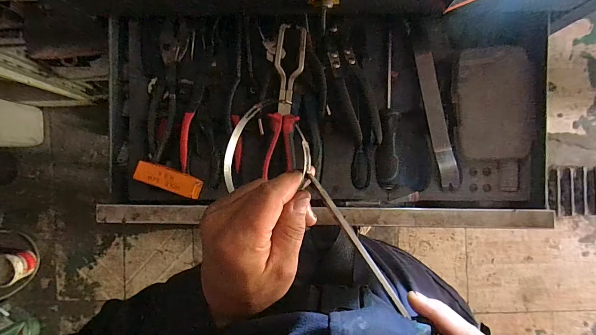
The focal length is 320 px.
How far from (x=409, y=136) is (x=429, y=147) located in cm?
3.2

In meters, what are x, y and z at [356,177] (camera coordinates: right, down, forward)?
(0.080, 0.013, 0.437)

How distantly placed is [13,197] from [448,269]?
191.3 cm

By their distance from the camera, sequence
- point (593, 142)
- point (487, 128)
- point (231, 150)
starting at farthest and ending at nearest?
point (593, 142), point (487, 128), point (231, 150)

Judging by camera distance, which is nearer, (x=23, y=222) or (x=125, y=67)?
(x=125, y=67)

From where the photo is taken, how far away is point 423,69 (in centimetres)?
43.9

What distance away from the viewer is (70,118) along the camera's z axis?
141.8 cm

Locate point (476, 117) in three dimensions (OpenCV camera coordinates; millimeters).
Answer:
(236, -65, 424)

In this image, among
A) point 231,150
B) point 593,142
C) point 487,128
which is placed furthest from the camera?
point 593,142

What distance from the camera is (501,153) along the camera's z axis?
16.85 inches

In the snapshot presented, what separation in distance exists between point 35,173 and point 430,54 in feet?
5.39

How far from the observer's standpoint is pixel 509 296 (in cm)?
135.7

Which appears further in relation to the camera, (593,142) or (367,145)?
(593,142)

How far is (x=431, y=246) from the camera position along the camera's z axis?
1361 mm

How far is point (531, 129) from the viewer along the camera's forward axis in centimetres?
42.1

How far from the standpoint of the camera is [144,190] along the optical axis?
1.476 feet

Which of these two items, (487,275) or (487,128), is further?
(487,275)

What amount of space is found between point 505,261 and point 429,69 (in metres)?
1.28

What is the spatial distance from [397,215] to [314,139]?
0.488ft

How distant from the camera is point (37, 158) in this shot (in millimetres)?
1381

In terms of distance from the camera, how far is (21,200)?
1.40m

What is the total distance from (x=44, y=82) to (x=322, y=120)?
1106 mm

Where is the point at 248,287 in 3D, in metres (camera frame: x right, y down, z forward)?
(-0.036, 0.088, 0.231)
